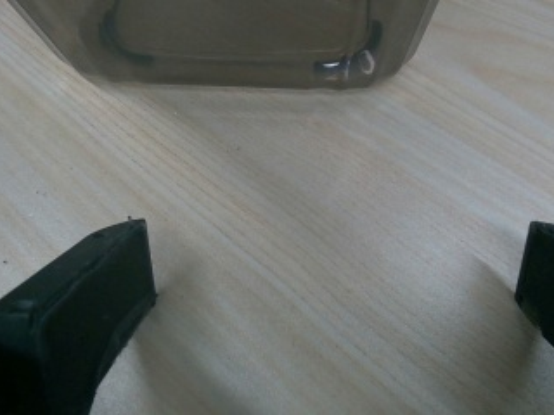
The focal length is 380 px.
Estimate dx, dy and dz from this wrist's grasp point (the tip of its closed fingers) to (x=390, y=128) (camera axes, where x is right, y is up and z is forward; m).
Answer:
(0.021, 0.032, 0.009)

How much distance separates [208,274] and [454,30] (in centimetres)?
12.8

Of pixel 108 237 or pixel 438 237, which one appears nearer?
pixel 108 237

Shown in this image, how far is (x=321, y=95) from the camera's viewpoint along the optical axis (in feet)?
0.421

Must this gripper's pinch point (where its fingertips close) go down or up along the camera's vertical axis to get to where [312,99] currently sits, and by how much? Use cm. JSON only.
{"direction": "up", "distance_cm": 4.3}

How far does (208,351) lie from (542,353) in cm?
8.2

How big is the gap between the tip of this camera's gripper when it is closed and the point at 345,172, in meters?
0.018

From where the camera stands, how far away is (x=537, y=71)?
128 mm

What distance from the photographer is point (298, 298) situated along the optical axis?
98 mm

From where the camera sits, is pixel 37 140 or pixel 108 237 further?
pixel 37 140

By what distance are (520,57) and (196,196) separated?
0.412 feet

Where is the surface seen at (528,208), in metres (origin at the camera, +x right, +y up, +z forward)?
(0.074, 0.000, 0.105)

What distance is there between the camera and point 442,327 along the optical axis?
9.2cm

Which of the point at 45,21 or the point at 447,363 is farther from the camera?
the point at 45,21

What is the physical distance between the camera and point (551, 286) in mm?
72

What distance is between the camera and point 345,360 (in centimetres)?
9.1

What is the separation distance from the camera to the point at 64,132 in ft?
0.418

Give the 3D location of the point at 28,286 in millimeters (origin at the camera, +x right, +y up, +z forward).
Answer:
(-38, -12, 59)

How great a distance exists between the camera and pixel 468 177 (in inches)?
4.37

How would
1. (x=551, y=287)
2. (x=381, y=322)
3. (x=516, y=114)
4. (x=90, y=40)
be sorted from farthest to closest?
(x=90, y=40), (x=516, y=114), (x=381, y=322), (x=551, y=287)

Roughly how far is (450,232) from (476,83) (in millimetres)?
60

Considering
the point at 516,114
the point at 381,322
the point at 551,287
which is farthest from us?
the point at 516,114

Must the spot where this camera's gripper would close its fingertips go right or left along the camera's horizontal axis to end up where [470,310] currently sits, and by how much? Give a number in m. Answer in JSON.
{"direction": "right", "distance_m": 0.034}

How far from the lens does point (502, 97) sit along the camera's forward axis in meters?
0.124

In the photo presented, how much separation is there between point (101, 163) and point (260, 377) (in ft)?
0.265

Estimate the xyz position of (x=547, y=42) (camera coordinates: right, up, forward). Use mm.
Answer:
(102, 62, 134)

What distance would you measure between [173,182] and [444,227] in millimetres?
81
